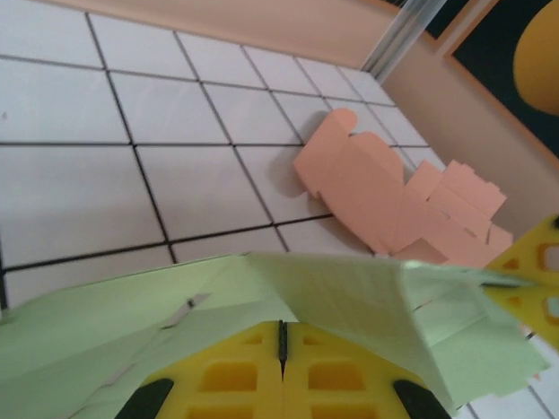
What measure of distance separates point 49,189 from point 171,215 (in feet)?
0.28

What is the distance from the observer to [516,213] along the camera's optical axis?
558 millimetres

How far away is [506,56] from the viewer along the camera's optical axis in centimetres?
56.3

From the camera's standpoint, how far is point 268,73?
19.47 inches

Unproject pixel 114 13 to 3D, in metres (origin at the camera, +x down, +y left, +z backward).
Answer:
(-0.231, 0.195, -0.416)

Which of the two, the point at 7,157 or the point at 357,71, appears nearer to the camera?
the point at 7,157

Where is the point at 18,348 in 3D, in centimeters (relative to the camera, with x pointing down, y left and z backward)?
(7.2, 13.5, -18.1)

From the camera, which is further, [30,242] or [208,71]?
[208,71]

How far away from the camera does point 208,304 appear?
0.791 ft

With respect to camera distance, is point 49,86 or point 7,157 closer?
point 7,157

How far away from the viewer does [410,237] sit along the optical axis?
0.41m

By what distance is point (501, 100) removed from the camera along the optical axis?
0.57m

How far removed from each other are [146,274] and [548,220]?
21.7 cm

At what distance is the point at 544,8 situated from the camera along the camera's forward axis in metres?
0.52

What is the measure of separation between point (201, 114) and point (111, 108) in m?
0.09

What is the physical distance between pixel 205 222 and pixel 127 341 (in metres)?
0.11

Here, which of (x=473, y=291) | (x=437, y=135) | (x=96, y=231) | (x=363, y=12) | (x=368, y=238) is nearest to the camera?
(x=473, y=291)

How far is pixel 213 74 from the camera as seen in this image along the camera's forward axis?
1.410 feet

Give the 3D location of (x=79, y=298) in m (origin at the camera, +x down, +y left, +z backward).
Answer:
(0.052, 0.117, -0.206)

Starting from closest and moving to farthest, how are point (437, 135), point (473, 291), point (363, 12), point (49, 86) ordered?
point (473, 291), point (49, 86), point (363, 12), point (437, 135)

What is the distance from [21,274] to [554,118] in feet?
2.18

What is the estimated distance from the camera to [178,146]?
326 millimetres

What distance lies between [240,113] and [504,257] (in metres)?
0.32
